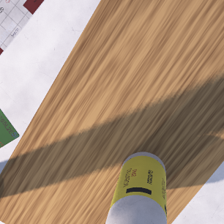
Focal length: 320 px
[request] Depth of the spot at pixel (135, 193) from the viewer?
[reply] It's 357 mm away.
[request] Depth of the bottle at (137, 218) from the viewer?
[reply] It's 322 mm away.
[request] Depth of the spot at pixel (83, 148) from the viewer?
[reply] It's 491 mm away.
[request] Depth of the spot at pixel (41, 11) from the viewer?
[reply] It's 448 mm away.
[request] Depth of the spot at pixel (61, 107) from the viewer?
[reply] It's 478 mm away.
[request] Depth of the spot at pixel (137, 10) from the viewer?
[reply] It's 425 mm away.
